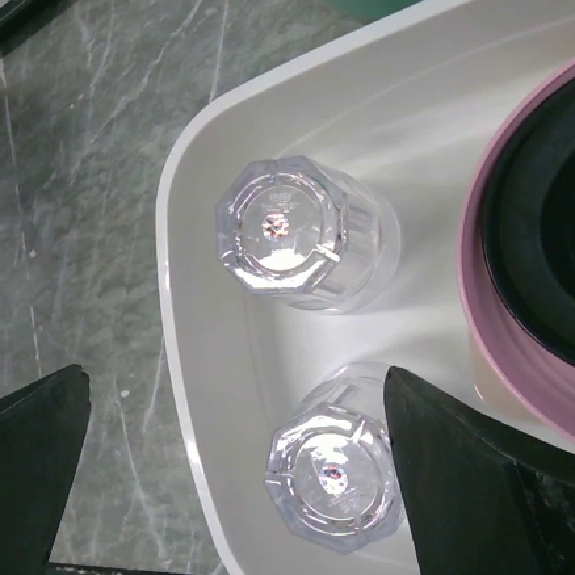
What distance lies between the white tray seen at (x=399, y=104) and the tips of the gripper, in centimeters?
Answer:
19.8
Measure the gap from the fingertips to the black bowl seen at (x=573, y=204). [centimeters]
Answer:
18.9
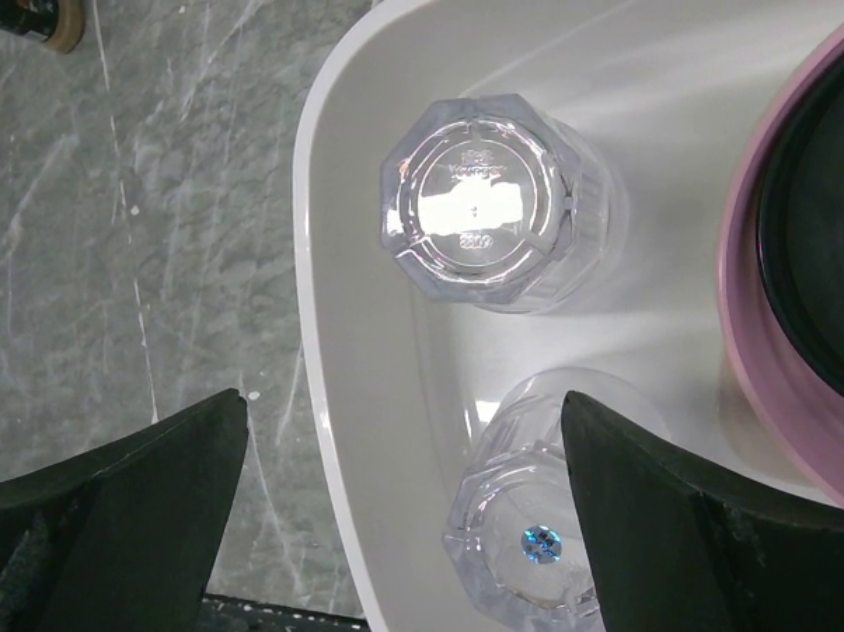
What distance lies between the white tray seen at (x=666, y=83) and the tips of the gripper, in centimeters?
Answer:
17.2
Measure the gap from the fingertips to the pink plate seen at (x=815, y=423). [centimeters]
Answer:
15.0
